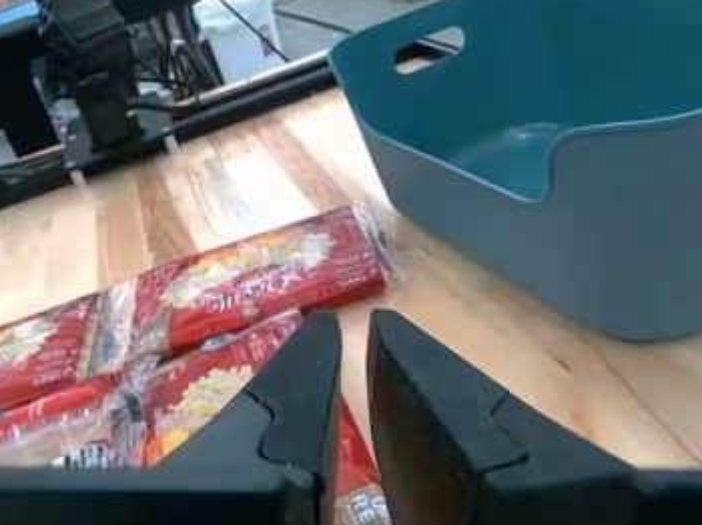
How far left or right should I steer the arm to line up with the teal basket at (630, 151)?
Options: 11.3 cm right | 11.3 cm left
11.3 cm right
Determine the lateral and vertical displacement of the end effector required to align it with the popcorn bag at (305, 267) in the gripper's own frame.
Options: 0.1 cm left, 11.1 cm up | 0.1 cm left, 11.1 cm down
0.1 cm left, 11.1 cm down
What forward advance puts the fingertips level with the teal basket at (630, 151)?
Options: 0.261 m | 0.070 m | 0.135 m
0.135 m
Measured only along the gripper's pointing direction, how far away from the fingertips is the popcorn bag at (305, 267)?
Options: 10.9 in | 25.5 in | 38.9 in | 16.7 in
10.9 in
